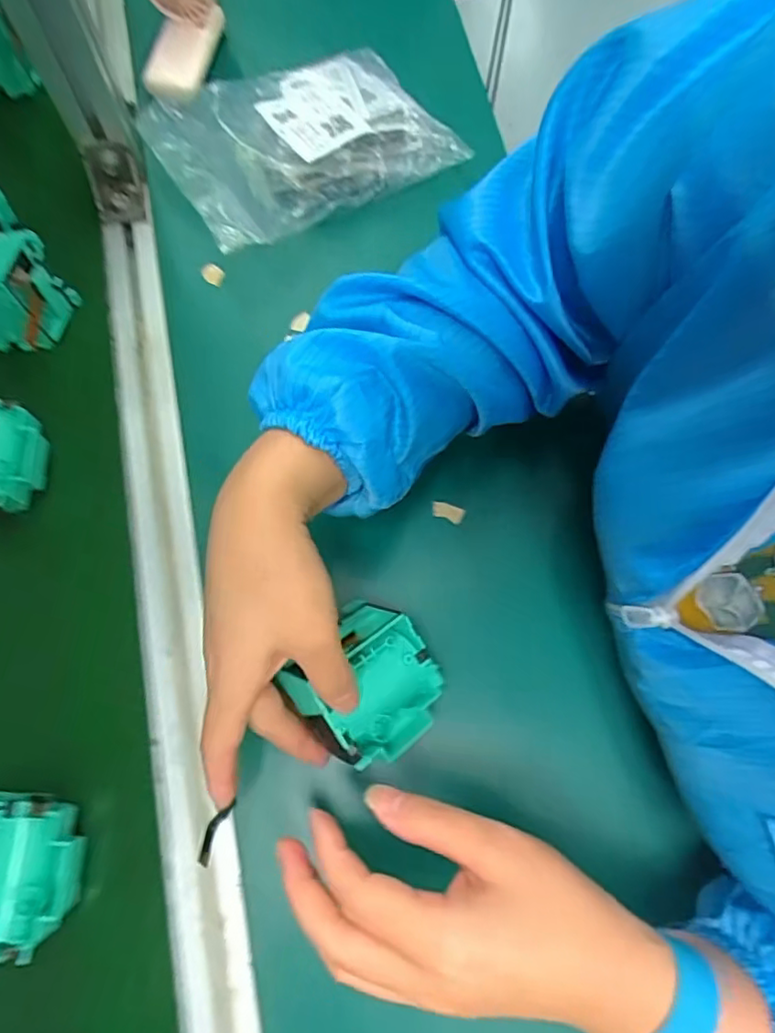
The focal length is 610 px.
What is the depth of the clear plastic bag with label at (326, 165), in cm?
45.1
